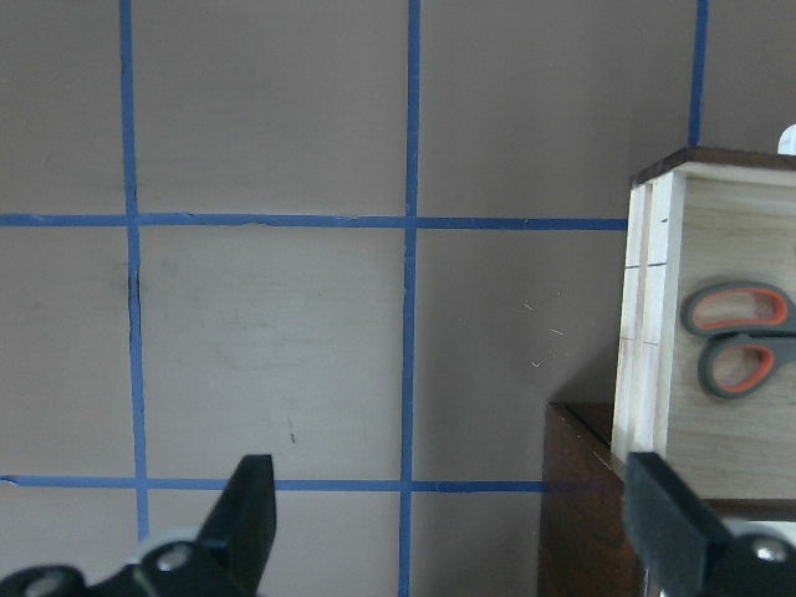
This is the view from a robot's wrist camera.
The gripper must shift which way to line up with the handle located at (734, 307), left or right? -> right
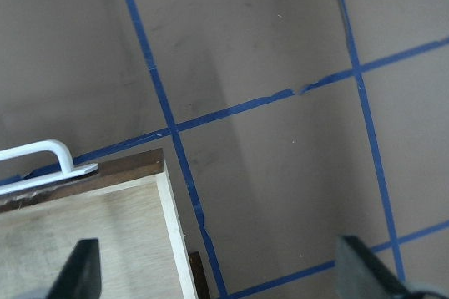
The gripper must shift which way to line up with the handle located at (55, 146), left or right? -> left
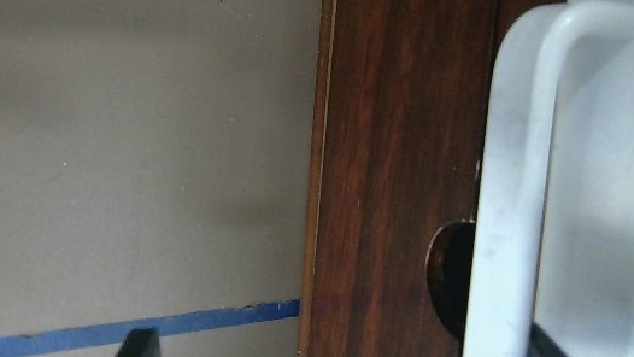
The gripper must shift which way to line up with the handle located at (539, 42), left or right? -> right
